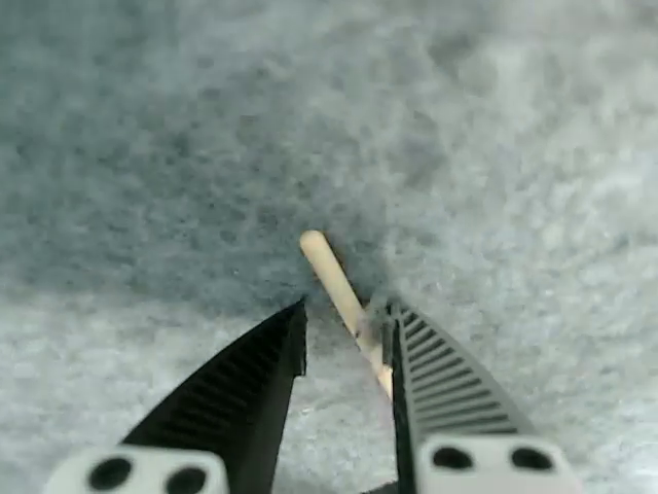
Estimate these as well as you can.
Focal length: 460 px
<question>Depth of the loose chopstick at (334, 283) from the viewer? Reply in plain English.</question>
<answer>Maybe 10.5 cm.</answer>
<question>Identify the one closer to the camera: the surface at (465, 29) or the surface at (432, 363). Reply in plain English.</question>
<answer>The surface at (465, 29) is nearer.</answer>
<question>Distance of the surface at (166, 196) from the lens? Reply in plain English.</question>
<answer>10.0 cm, roughly.</answer>
